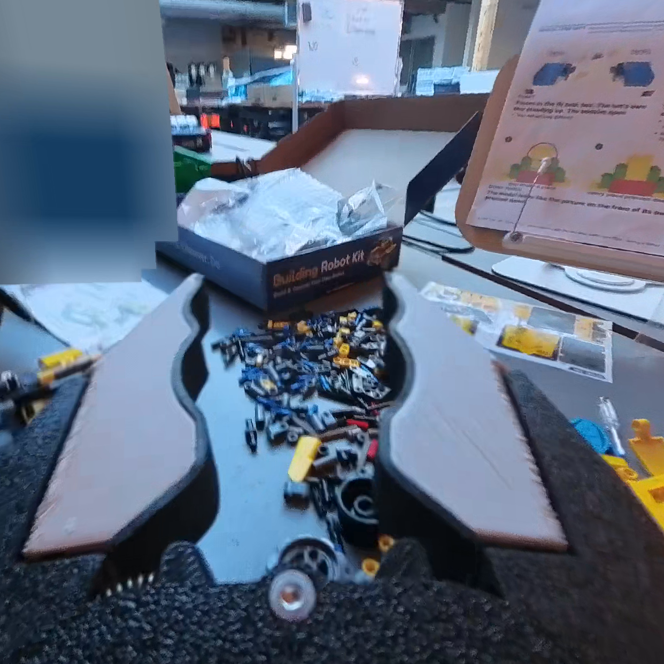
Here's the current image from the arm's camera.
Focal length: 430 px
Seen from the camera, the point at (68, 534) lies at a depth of 6.0 cm.
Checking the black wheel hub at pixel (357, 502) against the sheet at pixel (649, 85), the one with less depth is the black wheel hub.
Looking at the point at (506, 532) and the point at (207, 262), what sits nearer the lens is the point at (506, 532).
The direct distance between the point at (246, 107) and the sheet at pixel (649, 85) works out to 382.1 cm.
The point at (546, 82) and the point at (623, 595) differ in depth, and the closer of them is the point at (623, 595).
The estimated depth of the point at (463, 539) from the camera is 6.5 cm.
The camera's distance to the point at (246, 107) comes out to 367.2 cm.
